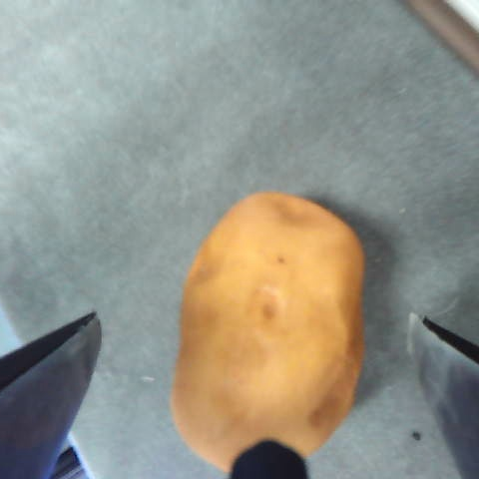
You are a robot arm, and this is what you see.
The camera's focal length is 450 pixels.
Give the fingertip-relative position of the potato, gripper frame.
right by 0.2 cm / down by 0.6 cm / back by 1.1 cm
